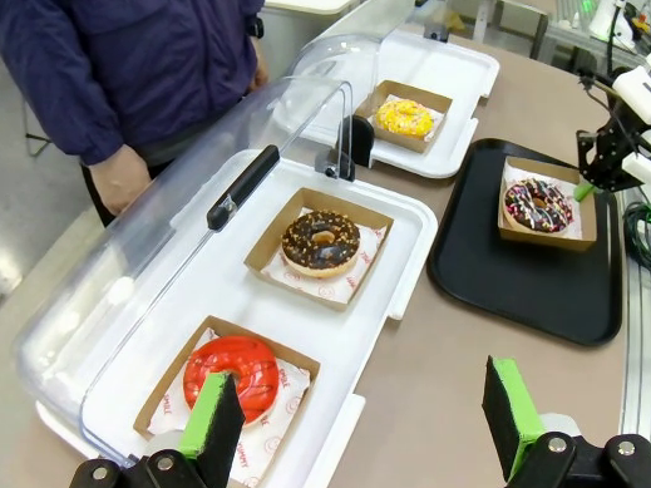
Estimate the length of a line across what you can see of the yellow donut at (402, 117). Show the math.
True span ~ 9.0 cm
Edges: (378, 112), (433, 123)
Span in pixels = sqrt((433 - 378)**2 + (123 - 112)**2) = 56 px
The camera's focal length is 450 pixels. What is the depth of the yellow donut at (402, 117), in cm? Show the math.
Depth = focal length * true span / span in pixels = 450 * 9.0 / 56 = 72.3 cm
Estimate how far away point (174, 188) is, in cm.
36.0
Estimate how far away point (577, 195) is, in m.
0.583
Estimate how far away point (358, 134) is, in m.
0.620
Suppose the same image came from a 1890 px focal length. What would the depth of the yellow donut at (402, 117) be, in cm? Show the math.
Depth = focal length * true span / span in pixels = 1890 * 9.0 / 56 = 303.8 cm
